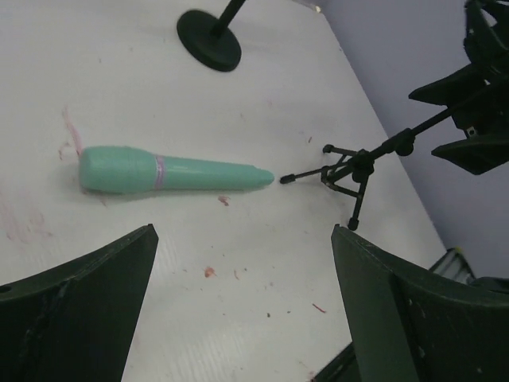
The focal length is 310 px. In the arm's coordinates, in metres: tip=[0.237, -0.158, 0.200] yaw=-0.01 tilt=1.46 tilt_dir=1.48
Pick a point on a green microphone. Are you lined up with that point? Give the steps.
Green microphone: at (110, 169)
Spot straight below the gripper: (130, 305)
Gap right in the image: about -0.052 m
Gap up in the image: about 0.102 m
Image right, in the arm's axes = (cos(yaw), sin(yaw)) = (cos(-0.01), sin(-0.01)) = (1.000, -0.010)
Image up, in the arm's axes = (-sin(yaw), cos(yaw)) = (0.010, 1.000)
Move = gap right * image right + gap up * image up = -0.052 * (1.000, -0.010) + 0.102 * (0.010, 1.000) = (-0.051, 0.103) m
New position = tip + move = (0.237, -0.158) + (-0.051, 0.103) = (0.186, -0.055) m
Distance to move = sqrt((-0.051)^2 + 0.103^2) = 0.115 m
Lined up (within 0.02 m)? 0.115 >= 0.02, so no
